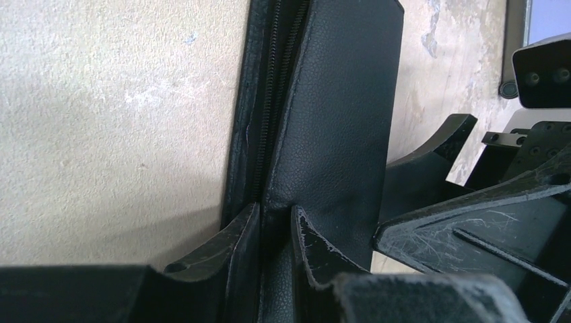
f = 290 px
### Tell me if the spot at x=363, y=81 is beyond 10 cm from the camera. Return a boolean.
true

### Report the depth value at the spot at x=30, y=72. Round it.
approximately 10 cm

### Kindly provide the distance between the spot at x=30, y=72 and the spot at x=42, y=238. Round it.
approximately 6 cm

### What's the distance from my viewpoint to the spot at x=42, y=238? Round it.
approximately 10 cm

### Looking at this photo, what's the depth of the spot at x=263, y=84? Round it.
approximately 15 cm

